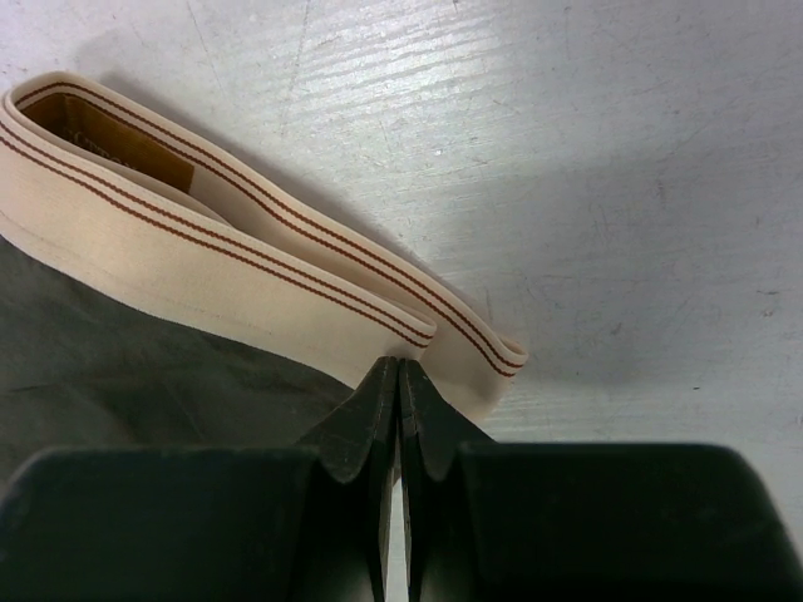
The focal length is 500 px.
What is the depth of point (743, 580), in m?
0.028
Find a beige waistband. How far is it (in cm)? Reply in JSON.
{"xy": [123, 201], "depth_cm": 13.0}
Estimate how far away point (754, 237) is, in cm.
11.9
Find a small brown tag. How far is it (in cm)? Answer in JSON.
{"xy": [65, 116], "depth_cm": 13.7}
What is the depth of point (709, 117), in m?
0.111
